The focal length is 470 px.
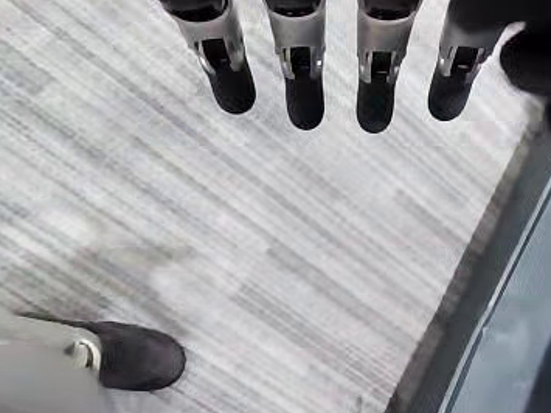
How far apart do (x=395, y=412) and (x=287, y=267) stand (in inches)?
9.88

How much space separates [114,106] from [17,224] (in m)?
0.171

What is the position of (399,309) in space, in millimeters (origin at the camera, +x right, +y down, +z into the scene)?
(180, 149, 658)

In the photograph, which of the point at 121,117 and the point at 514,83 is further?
the point at 121,117

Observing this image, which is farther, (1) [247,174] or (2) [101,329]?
(1) [247,174]

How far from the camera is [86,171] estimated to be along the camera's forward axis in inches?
23.36

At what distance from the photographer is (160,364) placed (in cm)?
53.3

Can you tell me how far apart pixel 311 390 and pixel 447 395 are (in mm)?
174

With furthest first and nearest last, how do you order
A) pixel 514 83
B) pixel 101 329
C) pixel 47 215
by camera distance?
pixel 47 215 > pixel 101 329 > pixel 514 83

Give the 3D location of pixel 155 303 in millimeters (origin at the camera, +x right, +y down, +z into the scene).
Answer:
(-135, 113, 577)

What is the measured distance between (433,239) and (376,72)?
589mm

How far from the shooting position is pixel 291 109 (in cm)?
18.2

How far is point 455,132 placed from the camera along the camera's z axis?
0.760 m

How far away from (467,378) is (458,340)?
2.43 inches

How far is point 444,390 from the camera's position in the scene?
0.558 metres

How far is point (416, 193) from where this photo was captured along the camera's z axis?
2.334 feet

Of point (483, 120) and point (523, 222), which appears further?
point (483, 120)

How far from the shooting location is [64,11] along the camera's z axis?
63.2 cm

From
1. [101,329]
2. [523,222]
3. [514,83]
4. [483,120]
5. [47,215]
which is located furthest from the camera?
[483,120]

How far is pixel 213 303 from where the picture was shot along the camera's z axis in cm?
59.3

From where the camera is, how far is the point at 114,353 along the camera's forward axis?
471 millimetres

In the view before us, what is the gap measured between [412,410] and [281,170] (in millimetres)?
378

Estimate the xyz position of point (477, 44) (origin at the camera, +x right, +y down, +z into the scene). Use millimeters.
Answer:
(55, -44, 123)
